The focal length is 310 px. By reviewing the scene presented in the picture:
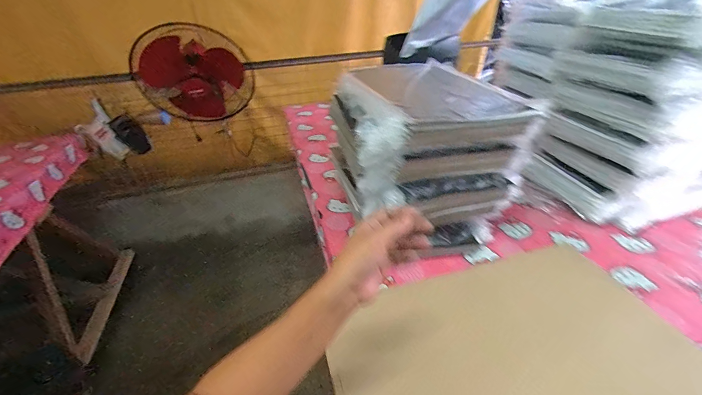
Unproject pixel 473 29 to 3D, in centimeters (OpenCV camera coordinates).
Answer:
(83.5, -114.8, 212.2)

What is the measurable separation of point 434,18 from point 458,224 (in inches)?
28.88

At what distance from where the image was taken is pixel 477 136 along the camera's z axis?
603mm

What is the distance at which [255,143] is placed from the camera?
1.770m

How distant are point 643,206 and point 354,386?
2.755 ft

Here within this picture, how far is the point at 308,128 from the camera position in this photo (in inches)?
58.78

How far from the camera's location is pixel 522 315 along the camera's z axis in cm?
64.0

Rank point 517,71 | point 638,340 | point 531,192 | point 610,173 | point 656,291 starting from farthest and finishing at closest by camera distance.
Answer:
point 517,71, point 531,192, point 610,173, point 656,291, point 638,340

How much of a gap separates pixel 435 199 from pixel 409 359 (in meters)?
0.312

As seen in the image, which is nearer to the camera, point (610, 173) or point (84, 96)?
point (610, 173)

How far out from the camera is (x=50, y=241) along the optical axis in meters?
1.104

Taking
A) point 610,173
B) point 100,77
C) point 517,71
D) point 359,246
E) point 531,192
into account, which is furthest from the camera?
point 100,77

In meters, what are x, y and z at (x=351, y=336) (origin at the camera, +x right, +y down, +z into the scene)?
(0.001, 0.262, 0.586)

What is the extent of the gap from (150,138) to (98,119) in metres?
0.231

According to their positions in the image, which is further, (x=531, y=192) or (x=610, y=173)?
(x=531, y=192)

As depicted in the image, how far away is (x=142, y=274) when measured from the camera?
1493 millimetres

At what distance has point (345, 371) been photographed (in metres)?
0.523

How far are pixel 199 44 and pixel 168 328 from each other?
1.150 meters

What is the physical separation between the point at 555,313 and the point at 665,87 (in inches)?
20.97

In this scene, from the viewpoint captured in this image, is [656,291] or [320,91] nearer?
[656,291]

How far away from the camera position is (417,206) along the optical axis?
63.8 cm

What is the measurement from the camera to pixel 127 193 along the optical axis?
163.6cm

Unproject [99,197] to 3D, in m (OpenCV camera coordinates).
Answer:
(-1.285, -0.001, 1.584)
